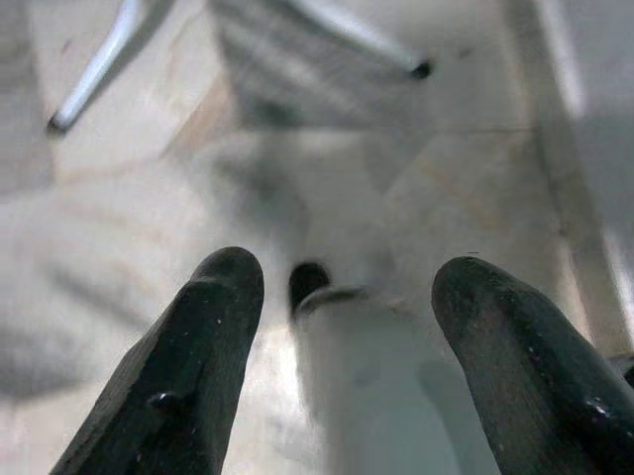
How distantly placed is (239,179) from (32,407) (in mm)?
466

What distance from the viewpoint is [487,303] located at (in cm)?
7.7

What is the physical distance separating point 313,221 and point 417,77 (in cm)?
29.3

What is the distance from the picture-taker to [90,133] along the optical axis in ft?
2.101

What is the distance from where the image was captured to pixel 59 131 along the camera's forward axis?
0.628 m

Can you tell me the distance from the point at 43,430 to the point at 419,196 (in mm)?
680

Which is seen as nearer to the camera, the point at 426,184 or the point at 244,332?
the point at 244,332

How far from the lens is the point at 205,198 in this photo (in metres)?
0.639

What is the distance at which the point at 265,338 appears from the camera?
624 mm

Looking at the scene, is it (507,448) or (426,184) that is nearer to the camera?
(507,448)

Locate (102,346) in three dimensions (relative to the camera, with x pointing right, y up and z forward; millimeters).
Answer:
(-334, -168, 618)

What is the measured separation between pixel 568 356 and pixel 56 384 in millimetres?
734

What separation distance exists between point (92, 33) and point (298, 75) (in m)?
0.341

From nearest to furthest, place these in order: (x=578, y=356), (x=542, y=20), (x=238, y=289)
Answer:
(x=578, y=356)
(x=238, y=289)
(x=542, y=20)

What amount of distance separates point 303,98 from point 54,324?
0.525 meters

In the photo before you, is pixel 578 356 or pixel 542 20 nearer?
pixel 578 356

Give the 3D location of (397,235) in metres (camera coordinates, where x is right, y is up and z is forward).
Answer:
(0.124, 0.004, 0.645)

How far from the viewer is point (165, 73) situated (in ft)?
2.135

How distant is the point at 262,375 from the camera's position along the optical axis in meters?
0.619

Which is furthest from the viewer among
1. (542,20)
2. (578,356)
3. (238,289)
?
(542,20)

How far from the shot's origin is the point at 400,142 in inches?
25.72

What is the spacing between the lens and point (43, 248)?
628 millimetres

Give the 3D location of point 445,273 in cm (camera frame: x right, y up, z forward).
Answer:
(3.0, -0.9, 9.8)
